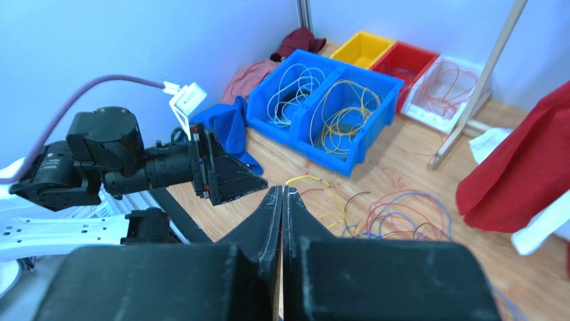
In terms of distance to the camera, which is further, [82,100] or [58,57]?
[82,100]

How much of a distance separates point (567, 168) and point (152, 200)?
762 millimetres

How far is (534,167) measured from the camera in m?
0.314

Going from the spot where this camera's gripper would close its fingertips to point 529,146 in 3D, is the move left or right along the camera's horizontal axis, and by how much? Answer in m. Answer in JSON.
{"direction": "right", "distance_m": 0.269}

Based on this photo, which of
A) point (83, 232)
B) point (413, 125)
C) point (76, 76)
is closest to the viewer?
point (83, 232)

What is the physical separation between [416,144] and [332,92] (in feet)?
0.758

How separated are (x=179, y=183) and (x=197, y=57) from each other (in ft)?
1.637

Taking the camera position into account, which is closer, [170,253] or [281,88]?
[170,253]

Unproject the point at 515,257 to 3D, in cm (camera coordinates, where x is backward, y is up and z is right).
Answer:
(-49.8, -17.1, 41.1)

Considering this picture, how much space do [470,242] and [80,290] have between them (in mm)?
633

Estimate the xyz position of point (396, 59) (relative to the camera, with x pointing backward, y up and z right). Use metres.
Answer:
(-0.794, 0.276, 0.319)

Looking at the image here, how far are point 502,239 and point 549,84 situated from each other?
351 mm

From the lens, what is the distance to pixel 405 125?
708 millimetres

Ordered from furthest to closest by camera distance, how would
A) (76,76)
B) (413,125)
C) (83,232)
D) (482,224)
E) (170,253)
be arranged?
(413,125) → (76,76) → (83,232) → (482,224) → (170,253)

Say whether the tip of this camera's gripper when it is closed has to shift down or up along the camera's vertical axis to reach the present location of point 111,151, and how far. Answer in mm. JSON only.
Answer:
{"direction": "up", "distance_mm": 26}

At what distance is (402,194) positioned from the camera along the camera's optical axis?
1.987ft

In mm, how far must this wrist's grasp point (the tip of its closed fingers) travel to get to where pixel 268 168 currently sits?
565

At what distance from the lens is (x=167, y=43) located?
702 millimetres

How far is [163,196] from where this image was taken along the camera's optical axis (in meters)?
0.730

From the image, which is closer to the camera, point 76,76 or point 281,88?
point 76,76

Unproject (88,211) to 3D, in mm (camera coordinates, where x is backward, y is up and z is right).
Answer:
(-664, -121, -449)

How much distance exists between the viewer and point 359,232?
576 mm

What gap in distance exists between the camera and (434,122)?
65.3 cm

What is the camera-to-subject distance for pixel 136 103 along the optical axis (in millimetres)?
722

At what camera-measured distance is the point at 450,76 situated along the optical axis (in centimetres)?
72.2

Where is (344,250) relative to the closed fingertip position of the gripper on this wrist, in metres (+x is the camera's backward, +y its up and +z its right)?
(0.116, 0.006, 0.008)

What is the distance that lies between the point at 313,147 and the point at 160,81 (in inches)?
16.94
